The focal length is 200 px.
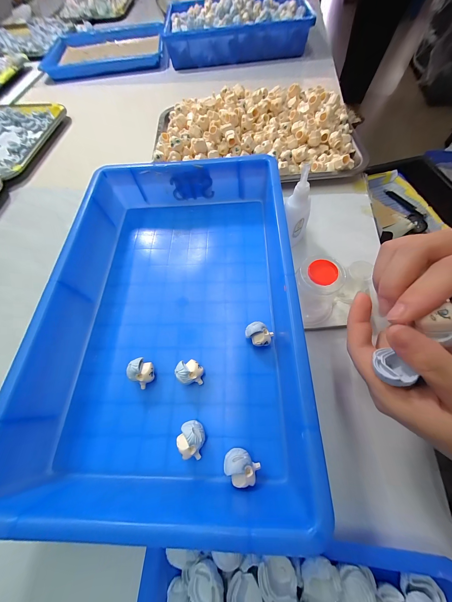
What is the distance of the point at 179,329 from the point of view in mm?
235

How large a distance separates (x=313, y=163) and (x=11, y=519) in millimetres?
490

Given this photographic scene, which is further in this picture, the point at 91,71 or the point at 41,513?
the point at 91,71

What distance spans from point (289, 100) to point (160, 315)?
1.460 ft

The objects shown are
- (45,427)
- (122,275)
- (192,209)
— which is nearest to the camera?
(45,427)

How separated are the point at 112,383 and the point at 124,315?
77 millimetres

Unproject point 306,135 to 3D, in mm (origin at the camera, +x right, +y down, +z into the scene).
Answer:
(130, -267, 324)

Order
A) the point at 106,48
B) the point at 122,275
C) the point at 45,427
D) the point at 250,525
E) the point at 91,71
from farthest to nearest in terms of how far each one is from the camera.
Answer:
the point at 106,48 → the point at 91,71 → the point at 122,275 → the point at 45,427 → the point at 250,525

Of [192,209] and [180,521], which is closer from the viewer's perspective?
[180,521]

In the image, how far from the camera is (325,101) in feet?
1.20

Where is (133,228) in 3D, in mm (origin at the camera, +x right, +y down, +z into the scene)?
(-141, -111, 309)

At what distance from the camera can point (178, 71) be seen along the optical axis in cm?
53.1

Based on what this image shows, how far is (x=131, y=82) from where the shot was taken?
528mm

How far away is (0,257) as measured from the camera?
0.30 metres

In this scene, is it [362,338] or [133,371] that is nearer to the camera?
[362,338]

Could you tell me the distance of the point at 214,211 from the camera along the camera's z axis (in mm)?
313

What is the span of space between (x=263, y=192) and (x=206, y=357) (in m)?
0.25

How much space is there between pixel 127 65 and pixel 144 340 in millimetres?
740

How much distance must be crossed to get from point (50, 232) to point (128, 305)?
205 millimetres

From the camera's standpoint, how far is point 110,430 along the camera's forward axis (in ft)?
0.65

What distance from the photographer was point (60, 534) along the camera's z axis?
126 mm

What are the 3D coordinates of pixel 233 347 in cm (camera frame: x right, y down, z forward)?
(0.8, 5.1, 22.3)

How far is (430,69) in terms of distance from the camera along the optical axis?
151.1 cm
